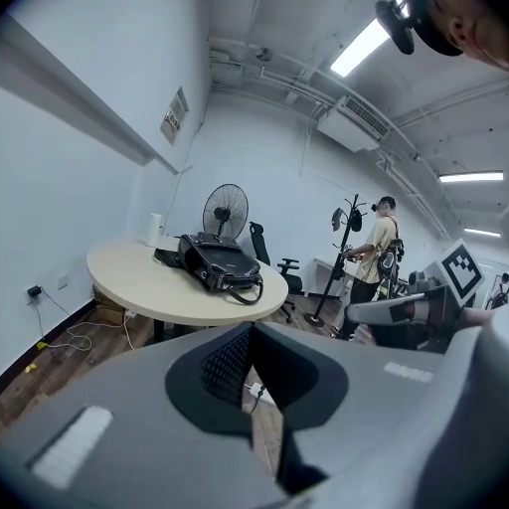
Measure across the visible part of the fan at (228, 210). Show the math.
Actual size ~ 50.4 cm
Edge pixels: (206, 204), (246, 215)
Apparent size = sqrt((246 - 206)**2 + (215 - 204)**2) = 41 px
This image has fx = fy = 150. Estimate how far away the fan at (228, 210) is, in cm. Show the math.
Distance from the camera = focal length * actual size / apparent size = 150 * 50.4 / 41 = 184.4 cm
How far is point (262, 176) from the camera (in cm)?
204.3
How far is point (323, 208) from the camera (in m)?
2.282
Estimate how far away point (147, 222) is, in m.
1.517
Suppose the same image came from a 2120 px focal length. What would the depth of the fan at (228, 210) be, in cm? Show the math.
Distance from the camera = focal length * actual size / apparent size = 2120 * 50.4 / 41 = 2606.0 cm
